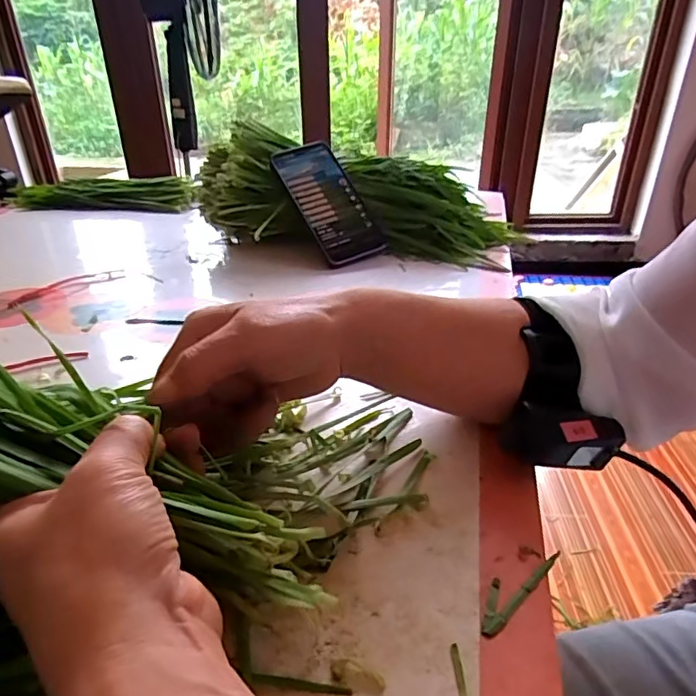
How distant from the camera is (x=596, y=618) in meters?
1.02

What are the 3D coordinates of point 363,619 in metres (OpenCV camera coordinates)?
(0.006, 0.124, 0.243)

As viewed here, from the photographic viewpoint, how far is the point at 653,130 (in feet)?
7.14

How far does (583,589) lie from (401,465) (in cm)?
94.9

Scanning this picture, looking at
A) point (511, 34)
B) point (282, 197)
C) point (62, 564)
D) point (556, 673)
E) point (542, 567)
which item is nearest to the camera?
point (62, 564)

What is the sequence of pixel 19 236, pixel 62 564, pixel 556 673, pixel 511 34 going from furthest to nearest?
pixel 511 34 > pixel 19 236 > pixel 556 673 > pixel 62 564

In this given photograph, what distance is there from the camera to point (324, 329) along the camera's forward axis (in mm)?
286

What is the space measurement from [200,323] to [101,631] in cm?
16.1

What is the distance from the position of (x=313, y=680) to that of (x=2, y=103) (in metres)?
2.18

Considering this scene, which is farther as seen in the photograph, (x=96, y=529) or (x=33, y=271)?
(x=33, y=271)

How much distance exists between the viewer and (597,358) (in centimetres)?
33.5

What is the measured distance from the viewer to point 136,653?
144mm

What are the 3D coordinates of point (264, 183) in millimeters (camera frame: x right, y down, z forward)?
(-98, -188, 654)

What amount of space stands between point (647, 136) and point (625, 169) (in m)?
0.13

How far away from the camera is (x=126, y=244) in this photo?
0.87 metres

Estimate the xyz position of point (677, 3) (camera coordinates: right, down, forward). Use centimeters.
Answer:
(107.6, -112.1, 194.5)

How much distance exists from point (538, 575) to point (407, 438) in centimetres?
11.8

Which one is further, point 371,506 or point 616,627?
point 616,627

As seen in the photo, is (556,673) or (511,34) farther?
(511,34)

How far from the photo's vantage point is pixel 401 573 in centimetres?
26.7

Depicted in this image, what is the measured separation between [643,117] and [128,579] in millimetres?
2462

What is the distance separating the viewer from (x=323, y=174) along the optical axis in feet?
2.19

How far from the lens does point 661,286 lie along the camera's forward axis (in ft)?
1.03
